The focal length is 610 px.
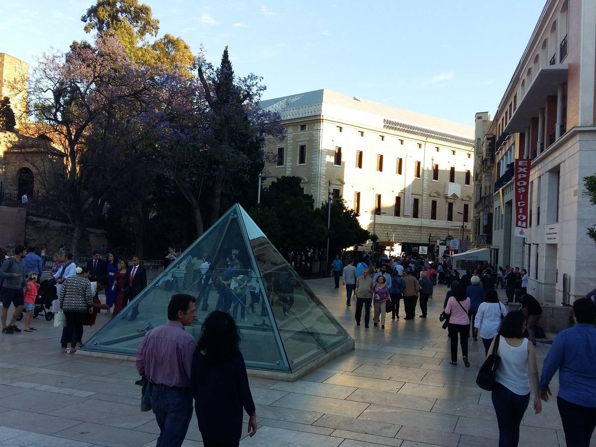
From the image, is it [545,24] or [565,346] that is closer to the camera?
[565,346]

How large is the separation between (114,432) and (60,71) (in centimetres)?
2516

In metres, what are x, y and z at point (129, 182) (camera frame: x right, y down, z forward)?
(-8.50, -2.07, 31.05)

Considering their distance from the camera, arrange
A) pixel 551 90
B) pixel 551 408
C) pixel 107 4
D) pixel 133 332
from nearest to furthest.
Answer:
pixel 551 408
pixel 133 332
pixel 551 90
pixel 107 4

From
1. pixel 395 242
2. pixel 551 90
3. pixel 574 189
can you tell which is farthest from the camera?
pixel 395 242

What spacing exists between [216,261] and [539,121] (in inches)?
827

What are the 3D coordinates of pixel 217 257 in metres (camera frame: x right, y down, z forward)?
(-1.31, 0.55, 10.04)

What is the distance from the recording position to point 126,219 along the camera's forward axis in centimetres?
3820

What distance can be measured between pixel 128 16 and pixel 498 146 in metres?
26.2

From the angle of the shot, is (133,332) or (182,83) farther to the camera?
(182,83)

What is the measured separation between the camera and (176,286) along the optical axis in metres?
9.97

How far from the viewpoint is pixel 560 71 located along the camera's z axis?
21.0 meters

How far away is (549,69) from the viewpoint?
68.5 ft

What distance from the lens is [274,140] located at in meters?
55.6

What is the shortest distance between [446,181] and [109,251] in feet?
127

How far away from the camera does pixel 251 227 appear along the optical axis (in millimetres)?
10866

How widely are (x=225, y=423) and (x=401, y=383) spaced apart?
5431mm

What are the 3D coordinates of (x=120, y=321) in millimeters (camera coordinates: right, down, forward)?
(-2804, 1553, 9755)

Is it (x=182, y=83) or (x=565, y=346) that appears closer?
(x=565, y=346)

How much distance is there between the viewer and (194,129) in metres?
30.7

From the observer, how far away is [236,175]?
34.0 metres

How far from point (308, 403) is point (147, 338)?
356 cm

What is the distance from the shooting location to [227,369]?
3810mm
